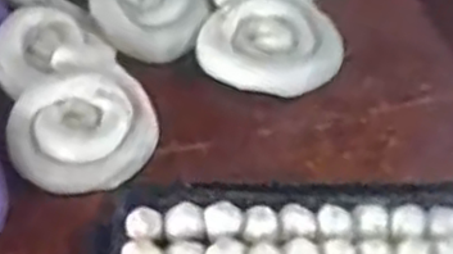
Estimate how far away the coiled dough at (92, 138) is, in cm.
69.1
